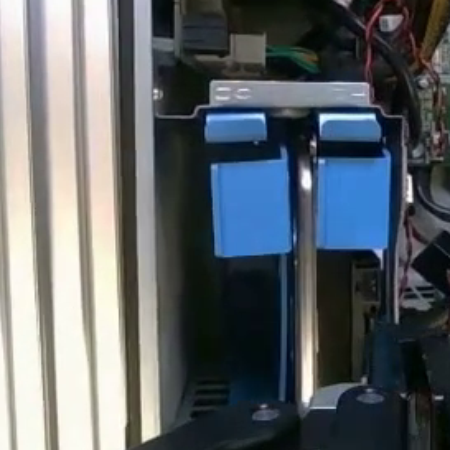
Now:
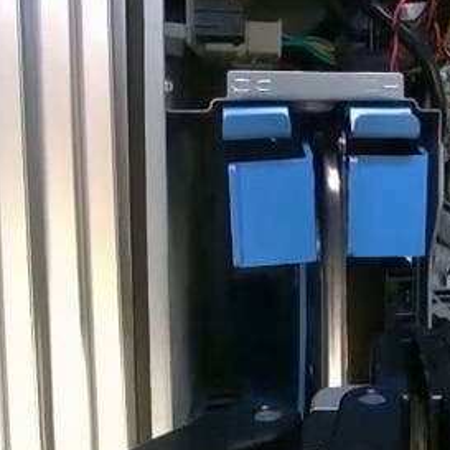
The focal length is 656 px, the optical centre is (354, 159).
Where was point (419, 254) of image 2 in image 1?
[385, 248]
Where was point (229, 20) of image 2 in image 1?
[215, 34]
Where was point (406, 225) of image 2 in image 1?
[371, 220]
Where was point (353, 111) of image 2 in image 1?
[322, 116]
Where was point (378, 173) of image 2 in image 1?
[344, 173]
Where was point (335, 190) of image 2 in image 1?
[307, 189]
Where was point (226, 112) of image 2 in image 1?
[209, 118]
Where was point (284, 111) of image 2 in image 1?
[261, 117]
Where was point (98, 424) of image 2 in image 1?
[98, 411]
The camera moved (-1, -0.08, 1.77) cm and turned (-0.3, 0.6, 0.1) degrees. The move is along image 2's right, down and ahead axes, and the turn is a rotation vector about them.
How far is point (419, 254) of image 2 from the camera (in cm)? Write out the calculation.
Match in image 1: (385, 248)
Lens distortion: small
Corrected for the turn = (385, 248) rotated by (0.3, -0.6, -0.1) degrees = (378, 244)
Parallax in x = 378 - 419 = -41 px
Pixels from centre = 378 - 354 = 24 px
Depth = (focal length · move right - pixels from centre · move ahead) / parallax = (656 · (-1) - 24 · 1.77) / (-41) = (-656 - 42.48) / (-41) = -698.48 / (-41) = 17.0 cm
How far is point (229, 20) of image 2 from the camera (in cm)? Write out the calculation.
Match in image 1: (215, 34)
Lens distortion: small
Corrected for the turn = (215, 34) rotated by (0.3, -0.6, -0.1) degrees = (207, 30)
Parallax in x = 207 - 229 = -22 px
Pixels from centre = 207 - 354 = -147 px
Depth = (focal length · move right - pixels from centre · move ahead) / parallax = (656 · (-1) - (-147) · 1.77) / (-22) = (-656 - (-260.19)) / (-22) = -395.81 / (-22) = 18.0 cm
